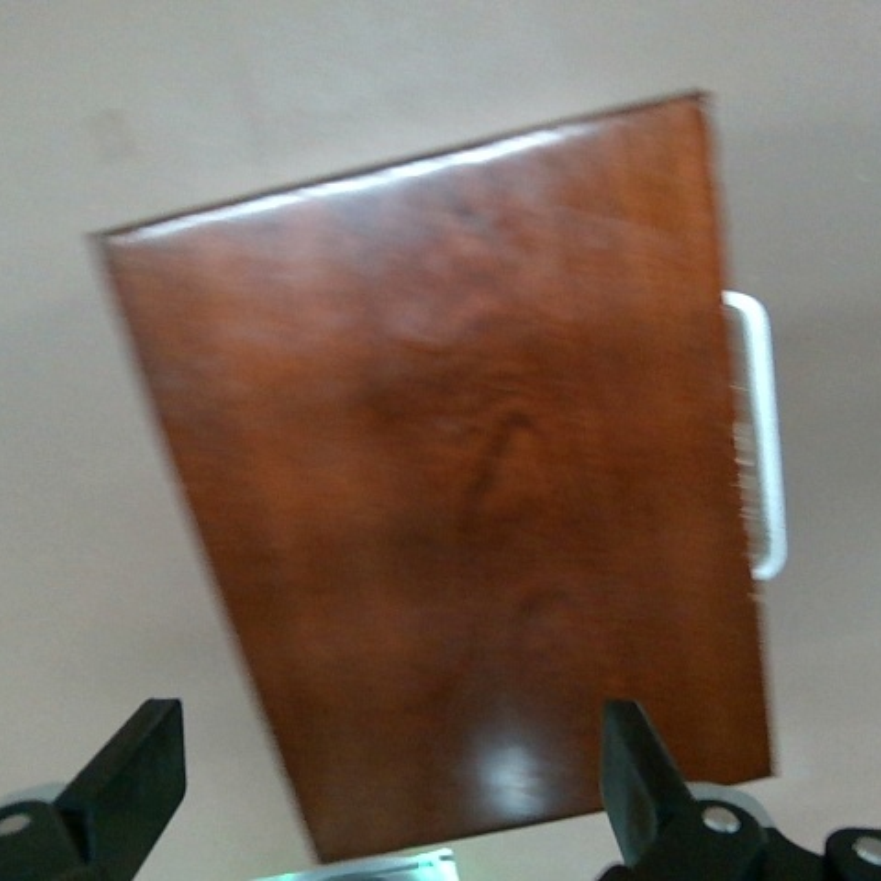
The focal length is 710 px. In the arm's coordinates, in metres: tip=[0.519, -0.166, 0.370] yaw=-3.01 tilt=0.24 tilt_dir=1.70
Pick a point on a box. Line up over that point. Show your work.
Box: pixel (450, 478)
Where the gripper would land: (414, 469)
Gap right in the image: about 0.017 m
Gap up in the image: about -0.004 m
Image right, in the arm's axes = (cos(yaw), sin(yaw)) = (cos(-3.01), sin(-3.01)) = (-0.991, -0.131)
Image up, in the arm's axes = (-sin(yaw), cos(yaw)) = (0.131, -0.991)
Move = gap right * image right + gap up * image up = 0.017 * (-0.991, -0.131) + (-0.004) * (0.131, -0.991) = (-0.017, 0.002) m
Goal = tip + move = (0.519, -0.166) + (-0.017, 0.002) = (0.502, -0.164) m
Distance to move = sqrt((-0.017)^2 + 0.002^2) = 0.017 m
Lined up to begin with (within 0.02 m)? 0.017 < 0.02, so yes
